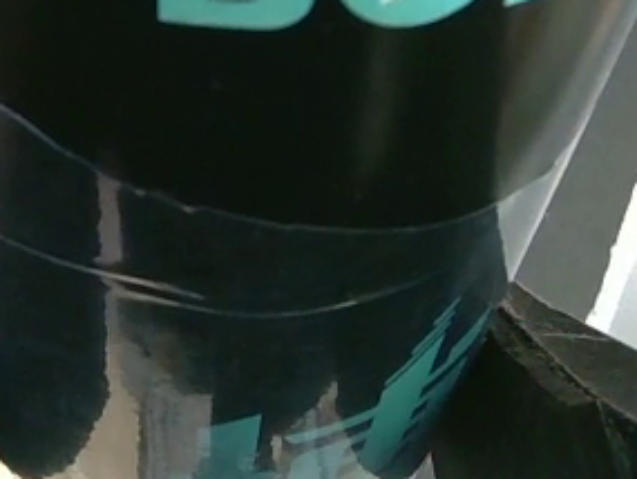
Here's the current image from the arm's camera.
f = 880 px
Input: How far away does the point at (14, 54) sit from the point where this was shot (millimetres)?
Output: 59 millimetres
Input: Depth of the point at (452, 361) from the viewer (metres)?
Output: 0.102 metres
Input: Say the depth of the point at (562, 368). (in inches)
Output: 3.7 inches
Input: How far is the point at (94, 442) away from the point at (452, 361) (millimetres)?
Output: 41 millimetres
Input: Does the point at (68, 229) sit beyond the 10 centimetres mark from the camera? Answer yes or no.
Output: no
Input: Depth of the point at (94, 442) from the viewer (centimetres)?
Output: 9.7 centimetres
